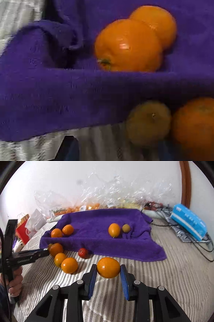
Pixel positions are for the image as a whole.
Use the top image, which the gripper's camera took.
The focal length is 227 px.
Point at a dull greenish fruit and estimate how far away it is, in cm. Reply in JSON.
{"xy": [148, 123], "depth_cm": 12.0}
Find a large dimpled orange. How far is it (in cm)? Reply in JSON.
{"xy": [204, 129], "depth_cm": 11.6}
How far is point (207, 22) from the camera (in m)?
0.236
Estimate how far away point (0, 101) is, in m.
0.111
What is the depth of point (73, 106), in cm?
12.1
